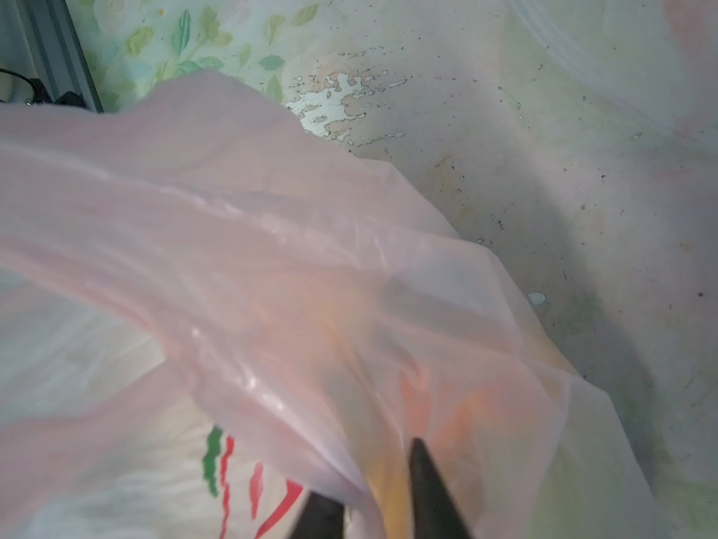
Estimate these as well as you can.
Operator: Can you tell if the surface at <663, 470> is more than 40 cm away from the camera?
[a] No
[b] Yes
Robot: a
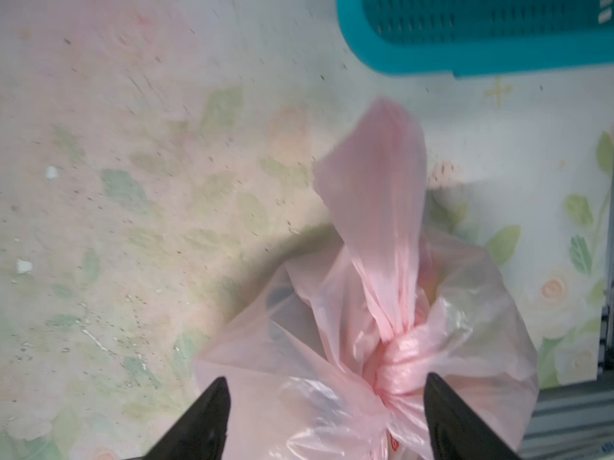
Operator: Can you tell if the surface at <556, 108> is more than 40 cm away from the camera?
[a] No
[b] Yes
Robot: a
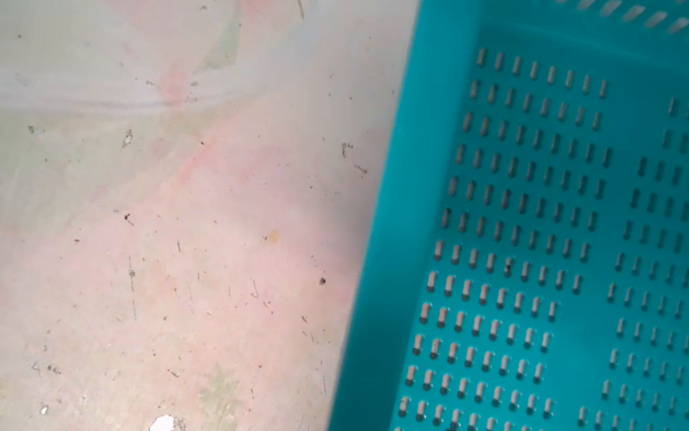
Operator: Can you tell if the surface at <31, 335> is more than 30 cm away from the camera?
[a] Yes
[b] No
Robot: b
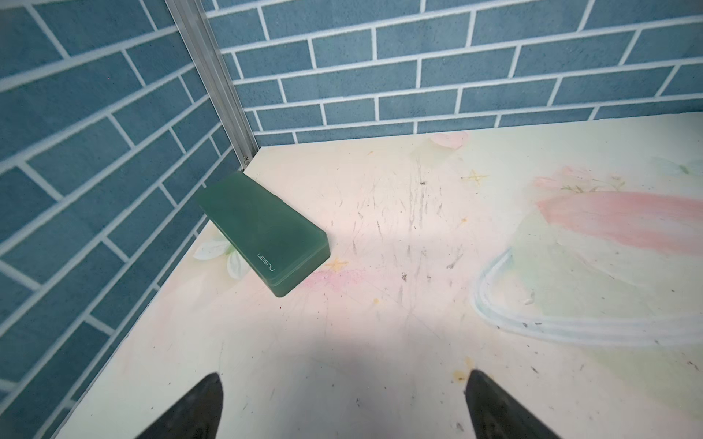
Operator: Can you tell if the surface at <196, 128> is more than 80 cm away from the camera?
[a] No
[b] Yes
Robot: a
